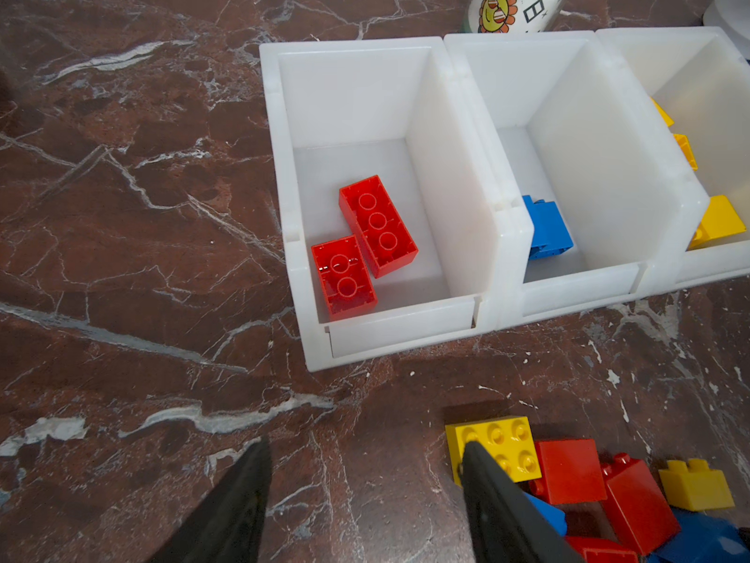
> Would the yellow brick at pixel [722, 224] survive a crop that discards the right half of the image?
No.
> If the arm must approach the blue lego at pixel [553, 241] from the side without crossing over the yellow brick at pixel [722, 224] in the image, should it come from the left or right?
Left.
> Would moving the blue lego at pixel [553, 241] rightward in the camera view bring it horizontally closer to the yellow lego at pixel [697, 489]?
Yes.
